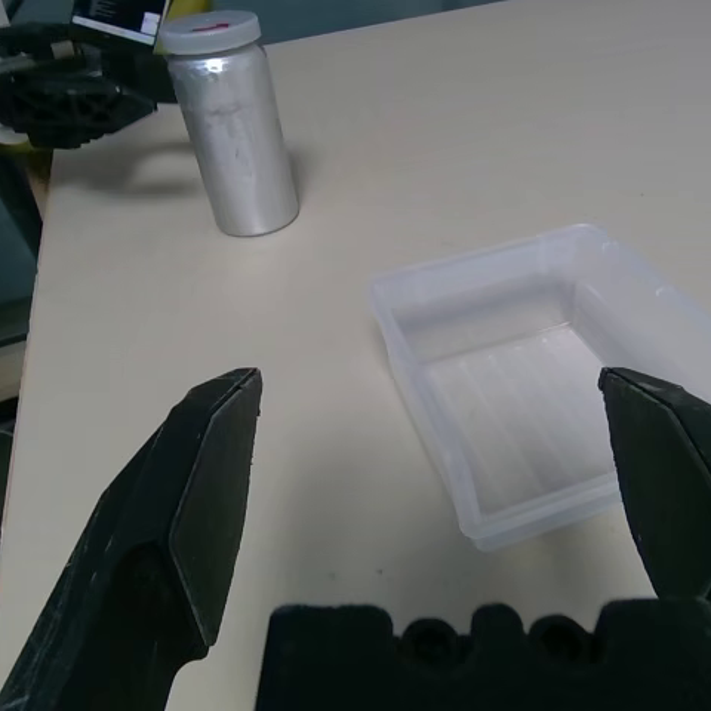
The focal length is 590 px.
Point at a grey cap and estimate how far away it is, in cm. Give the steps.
Location: (221, 30)
Endpoints: (161, 40), (257, 25)
Span in pixels = sqrt((257 - 161)**2 + (40 - 25)**2) = 97 px
Physical span ~ 5.0 cm
Depth = focal length * physical span / span in pixels = 590 * 5.0 / 97 = 30.4 cm
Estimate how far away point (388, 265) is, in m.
0.340
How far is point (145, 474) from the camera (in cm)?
8.4
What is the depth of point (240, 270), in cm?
35.6
